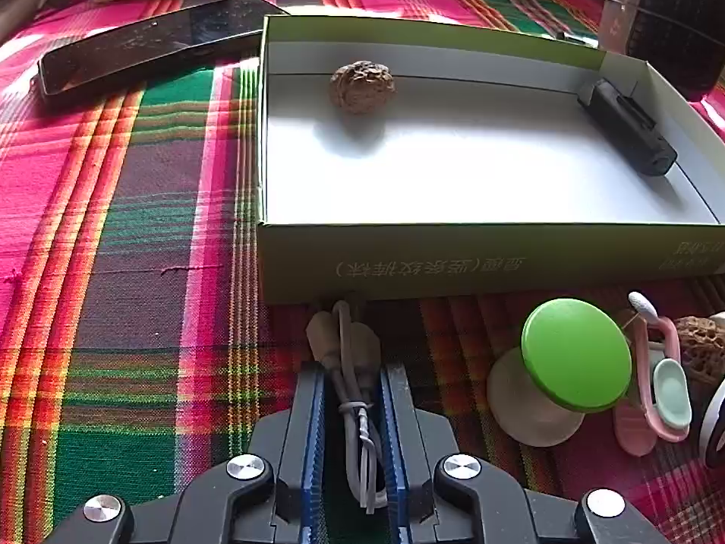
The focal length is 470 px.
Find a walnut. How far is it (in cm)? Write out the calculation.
Pixel: (364, 85)
Opposite edges: (330, 95), (393, 79)
Span in pixels = sqrt((393 - 330)^2 + (95 - 79)^2) = 65 px
True span: about 2.9 cm
Depth = focal length * true span / span in pixels = 470 * 2.9 / 65 = 21.0 cm
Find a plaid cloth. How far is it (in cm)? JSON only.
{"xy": [52, 325], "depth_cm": 13.1}
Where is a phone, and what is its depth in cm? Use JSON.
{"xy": [149, 51], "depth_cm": 23.0}
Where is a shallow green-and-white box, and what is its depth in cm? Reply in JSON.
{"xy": [482, 181], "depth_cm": 19.2}
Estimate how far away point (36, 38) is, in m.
0.276
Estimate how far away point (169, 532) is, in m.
0.063
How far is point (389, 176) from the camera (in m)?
0.187
